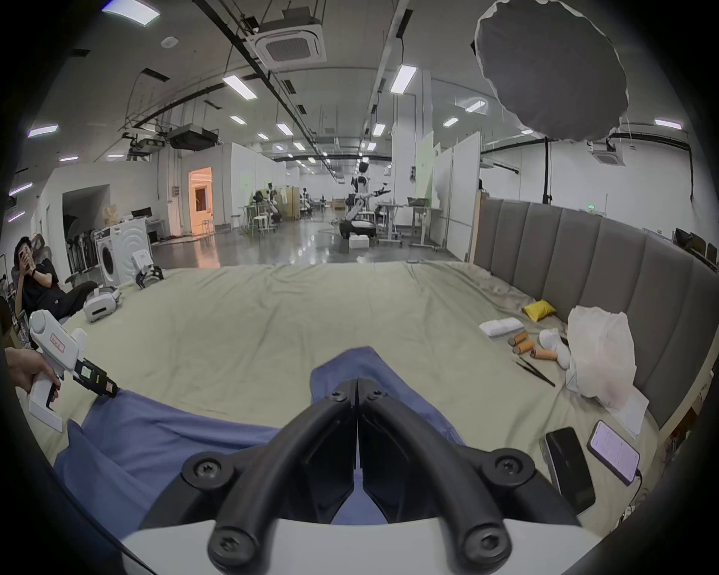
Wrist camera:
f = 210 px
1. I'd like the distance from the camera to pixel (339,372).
Approximately 35.4 centimetres.
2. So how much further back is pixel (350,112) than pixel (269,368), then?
Around 516.8 centimetres deeper.
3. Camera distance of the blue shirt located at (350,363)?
The blue shirt located at (350,363) sits about 37.4 centimetres away.
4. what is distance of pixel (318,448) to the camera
The camera is 6.0 centimetres from pixel (318,448).
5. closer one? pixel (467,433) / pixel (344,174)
Pixel (467,433) is nearer the lens.
